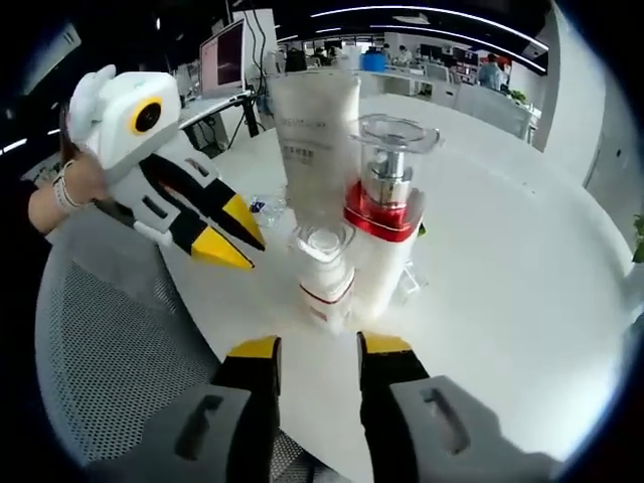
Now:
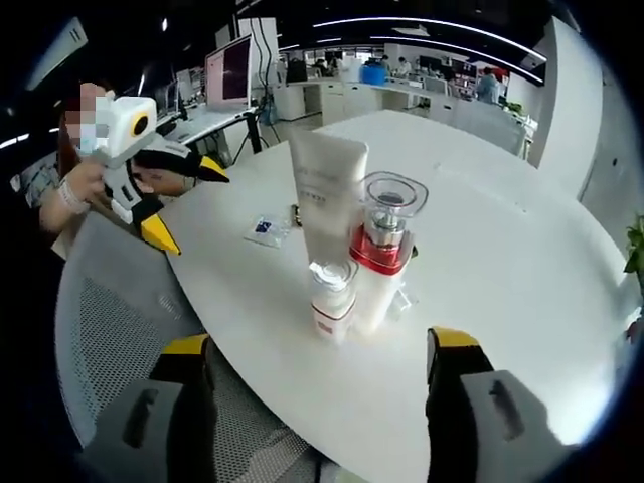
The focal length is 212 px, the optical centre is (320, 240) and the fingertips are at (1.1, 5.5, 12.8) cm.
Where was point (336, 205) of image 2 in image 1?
[326, 160]
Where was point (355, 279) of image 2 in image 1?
[351, 249]
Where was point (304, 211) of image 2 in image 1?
[289, 173]
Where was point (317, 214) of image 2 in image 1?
[304, 174]
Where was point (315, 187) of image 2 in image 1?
[300, 140]
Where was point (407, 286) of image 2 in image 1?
[415, 266]
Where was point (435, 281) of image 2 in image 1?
[445, 262]
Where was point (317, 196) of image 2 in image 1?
[302, 150]
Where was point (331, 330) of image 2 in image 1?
[325, 317]
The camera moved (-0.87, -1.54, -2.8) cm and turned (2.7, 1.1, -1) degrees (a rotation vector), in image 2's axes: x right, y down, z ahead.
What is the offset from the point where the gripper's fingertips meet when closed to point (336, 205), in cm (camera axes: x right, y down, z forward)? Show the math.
Same point in image 1: (326, 160)
Lens distortion: too large to triangulate
Estimated depth ≈ 13.5 cm
Right of the camera = (x − centre x) × depth ÷ focal length = (336 − 320) × 13.5 ÷ 212 = 1.0 cm
Down from the camera = (y − centre y) × depth ÷ focal length = (205 − 240) × 13.5 ÷ 212 = -2.2 cm
From the fingertips = (right, down, depth) − fingertips = (1.0, -2.2, 13.5) − (1.1, 5.5, 12.8) = (-0.1, -7.7, 0.7) cm
Between the fingers? no
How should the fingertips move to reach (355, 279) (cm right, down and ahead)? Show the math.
Same point in image 1: (351, 249)
Lens distortion: small
Corrected for the turn = (351, 249) rotated by (-2.7, -1.1, 1) degrees = (347, 260)
Parallax in y = 260 − 279 = -19 px
Pixels from centre = 260 − 240 = 20 px
Depth = (focal length × move down − pixels from centre × move ahead) ÷ parallax = (212 × (-1.54) − 20 × (-2.8)) ÷ (-19) = (-326.48 − (-56)) ÷ (-19) = -270.48 ÷ (-19) = 14.2 cm
Right of the camera = (x − centre x) × depth ÷ focal length = (355 − 320) × 14.2 ÷ 212 = 2.3 cm
Down from the camera = (y − centre y) × depth ÷ focal length = (279 − 240) × 14.2 ÷ 212 = 2.6 cm
From the fingertips = (right, down, depth) − fingertips = (2.3, 2.6, 14.2) − (1.1, 5.5, 12.8) = (1.2, -2.9, 1.4) cm
Between the fingers? no
